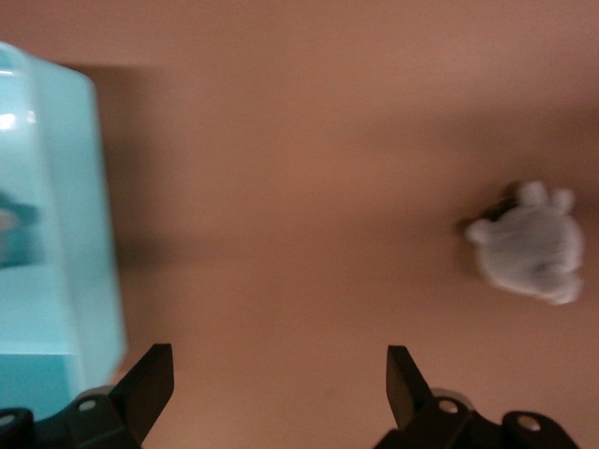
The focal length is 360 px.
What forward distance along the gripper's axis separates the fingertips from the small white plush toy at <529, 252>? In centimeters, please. approx. 18.4cm
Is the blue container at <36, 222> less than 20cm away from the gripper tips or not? no
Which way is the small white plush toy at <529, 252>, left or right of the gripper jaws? right
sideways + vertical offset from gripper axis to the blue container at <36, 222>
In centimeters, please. left 26.1cm, up 5.1cm
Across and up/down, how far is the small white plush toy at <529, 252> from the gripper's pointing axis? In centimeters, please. right 22.7cm, up 2.4cm
